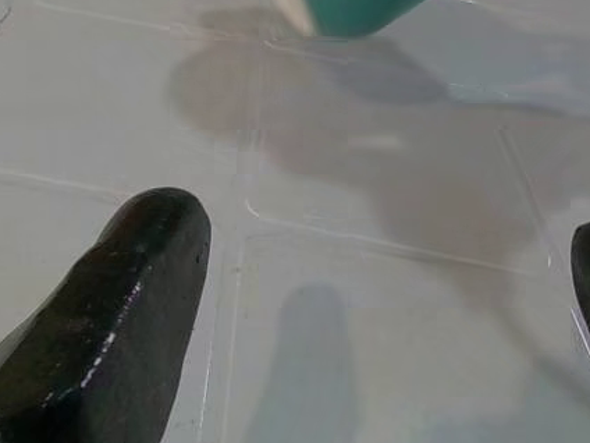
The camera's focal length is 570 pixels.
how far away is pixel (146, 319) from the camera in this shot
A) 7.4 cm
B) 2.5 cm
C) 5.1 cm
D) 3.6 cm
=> A
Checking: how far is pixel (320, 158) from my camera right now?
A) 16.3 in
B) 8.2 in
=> B
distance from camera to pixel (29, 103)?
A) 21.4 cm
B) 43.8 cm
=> A
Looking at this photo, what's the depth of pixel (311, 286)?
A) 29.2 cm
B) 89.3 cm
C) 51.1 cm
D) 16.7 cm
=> D
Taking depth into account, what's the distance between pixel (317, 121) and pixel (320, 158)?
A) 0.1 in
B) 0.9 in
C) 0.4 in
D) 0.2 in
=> B
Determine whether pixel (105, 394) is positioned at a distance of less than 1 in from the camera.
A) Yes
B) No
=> B
